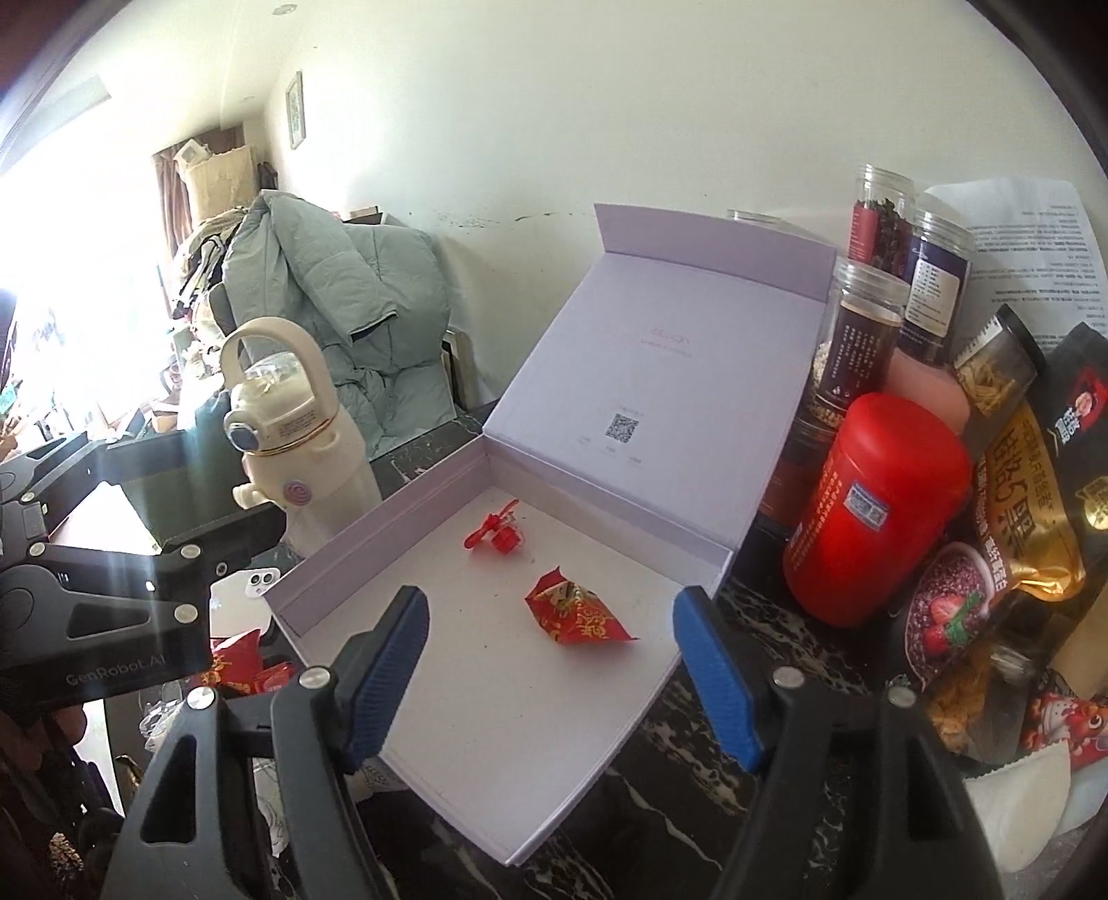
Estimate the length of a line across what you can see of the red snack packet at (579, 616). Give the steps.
True size ≈ 4.0 cm
Edge pixels: (555, 641), (598, 598)
Size in the image = sqrt((598 - 555)^2 + (641 - 598)^2) = 61 px
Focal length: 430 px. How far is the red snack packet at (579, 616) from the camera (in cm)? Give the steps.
Depth = focal length * true size / size in the image = 430 * 4.0 / 61 = 28.2 cm
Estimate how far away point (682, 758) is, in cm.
20.7
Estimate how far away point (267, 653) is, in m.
0.26
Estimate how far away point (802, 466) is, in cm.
28.7
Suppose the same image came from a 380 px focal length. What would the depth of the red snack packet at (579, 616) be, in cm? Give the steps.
Depth = focal length * true size / size in the image = 380 * 4.0 / 61 = 24.9 cm
